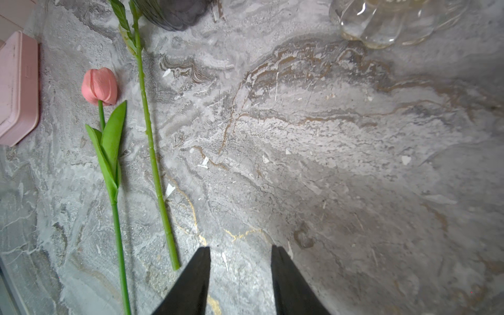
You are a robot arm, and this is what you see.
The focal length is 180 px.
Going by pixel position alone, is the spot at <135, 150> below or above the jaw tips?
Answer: above
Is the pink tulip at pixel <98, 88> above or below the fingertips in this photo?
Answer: above
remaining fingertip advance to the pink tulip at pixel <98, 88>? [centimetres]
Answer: 16.2 centimetres
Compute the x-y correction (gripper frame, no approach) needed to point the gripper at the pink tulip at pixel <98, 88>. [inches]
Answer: left: 6.9 inches, up: 2.4 inches
